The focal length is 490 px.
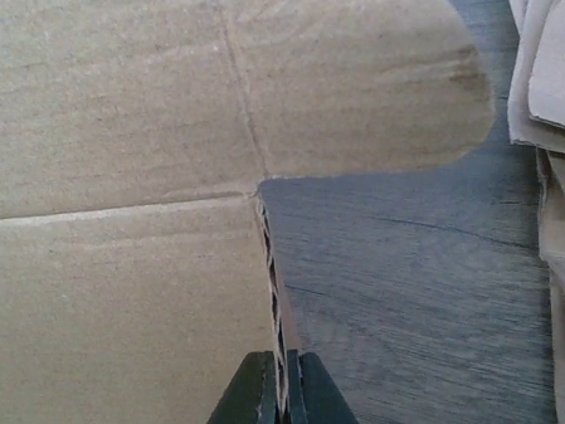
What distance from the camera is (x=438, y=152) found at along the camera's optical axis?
0.082 meters

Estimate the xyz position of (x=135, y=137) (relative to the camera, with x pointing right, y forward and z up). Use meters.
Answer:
(-0.029, 0.096, 0.015)

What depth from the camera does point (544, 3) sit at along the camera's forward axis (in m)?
0.248

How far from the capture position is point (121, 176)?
10.2cm

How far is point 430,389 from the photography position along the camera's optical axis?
0.587ft

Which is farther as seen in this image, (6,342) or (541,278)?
(541,278)

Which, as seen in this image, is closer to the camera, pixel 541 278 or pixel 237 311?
pixel 237 311

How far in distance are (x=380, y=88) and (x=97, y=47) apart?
5.0 cm

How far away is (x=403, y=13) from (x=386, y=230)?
165 millimetres

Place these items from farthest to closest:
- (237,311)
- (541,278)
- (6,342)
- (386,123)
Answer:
(541,278) > (6,342) > (237,311) > (386,123)

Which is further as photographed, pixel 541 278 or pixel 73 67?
pixel 541 278

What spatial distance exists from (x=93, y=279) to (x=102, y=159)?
0.121ft

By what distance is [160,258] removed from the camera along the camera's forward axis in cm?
11.3

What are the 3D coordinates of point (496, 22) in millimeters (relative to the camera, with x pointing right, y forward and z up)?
(134, 307, 119)

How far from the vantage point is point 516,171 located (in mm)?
231

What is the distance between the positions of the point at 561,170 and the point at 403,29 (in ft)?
0.481

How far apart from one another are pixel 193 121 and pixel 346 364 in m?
0.134

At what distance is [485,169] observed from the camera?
236mm

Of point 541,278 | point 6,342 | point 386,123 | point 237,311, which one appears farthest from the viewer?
point 541,278

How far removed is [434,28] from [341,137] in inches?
0.90

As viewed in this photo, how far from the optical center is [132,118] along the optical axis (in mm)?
94

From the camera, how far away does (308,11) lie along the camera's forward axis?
7.3cm

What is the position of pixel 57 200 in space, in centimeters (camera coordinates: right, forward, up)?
(-5.1, 11.0, 0.3)
